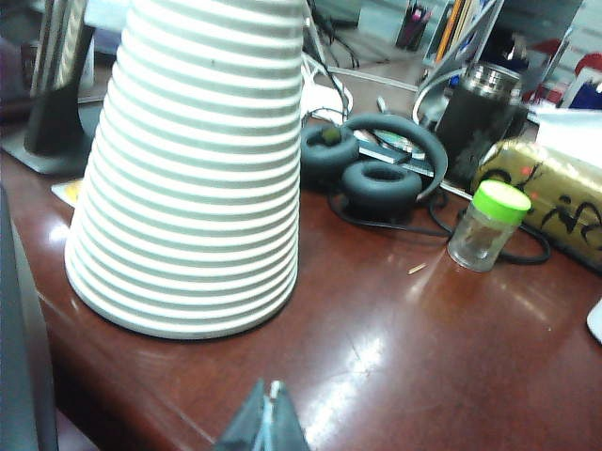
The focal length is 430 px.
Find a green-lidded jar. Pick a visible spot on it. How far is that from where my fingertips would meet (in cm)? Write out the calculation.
Where the fingertips would meet: at (267, 397), depth ≈ 9.5 cm
Green-lidded jar: at (499, 207), depth ≈ 39.8 cm
Ahead = object depth − fingertip depth = 39.8 − 9.5 = 30.3 cm
Right of the fingertips ≈ 18.6 cm
Down from the fingertips ≈ -5.6 cm
Distance = √(ahead² + right² + down²) = √(30.3² + 18.6² + (-5.6)²) = 36.0 cm
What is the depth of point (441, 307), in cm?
37.3
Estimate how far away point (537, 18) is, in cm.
141.1
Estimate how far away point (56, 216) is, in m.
0.341
